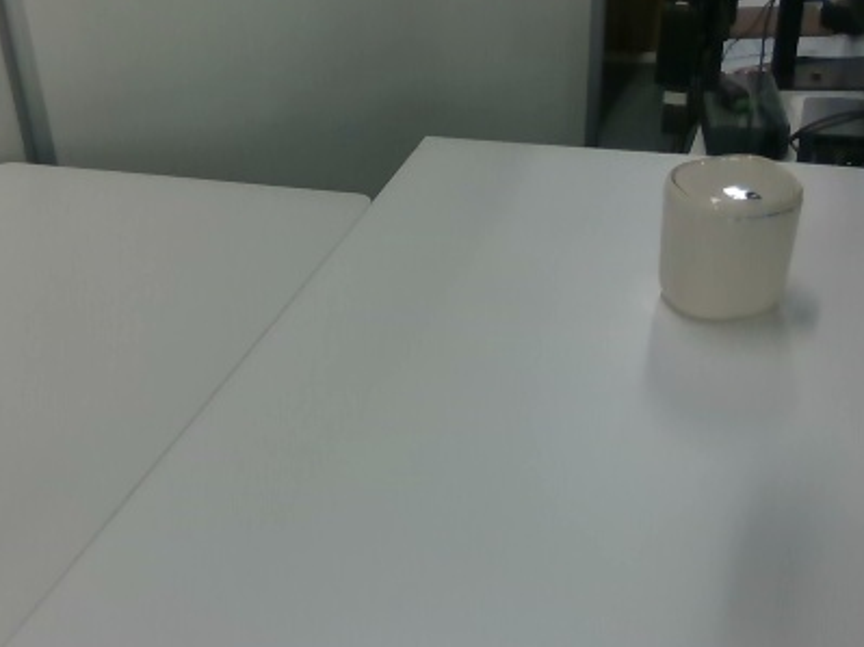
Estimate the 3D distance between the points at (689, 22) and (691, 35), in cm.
0.9
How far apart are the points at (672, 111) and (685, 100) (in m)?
0.012
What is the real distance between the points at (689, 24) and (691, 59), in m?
0.025
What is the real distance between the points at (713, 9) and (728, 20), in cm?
5.3
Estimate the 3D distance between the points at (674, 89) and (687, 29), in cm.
5.1
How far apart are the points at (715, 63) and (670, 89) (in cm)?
10.2
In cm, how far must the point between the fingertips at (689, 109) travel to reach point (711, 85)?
4.4
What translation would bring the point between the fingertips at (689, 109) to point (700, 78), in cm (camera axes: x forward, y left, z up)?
2.6, -1.5, 3.2
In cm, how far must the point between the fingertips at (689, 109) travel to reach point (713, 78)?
4.5
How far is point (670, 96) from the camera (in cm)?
98.1
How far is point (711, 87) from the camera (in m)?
1.064
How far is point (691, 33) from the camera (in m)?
0.934
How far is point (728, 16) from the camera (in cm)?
100.5
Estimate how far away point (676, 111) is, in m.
0.986
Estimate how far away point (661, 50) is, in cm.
94.9
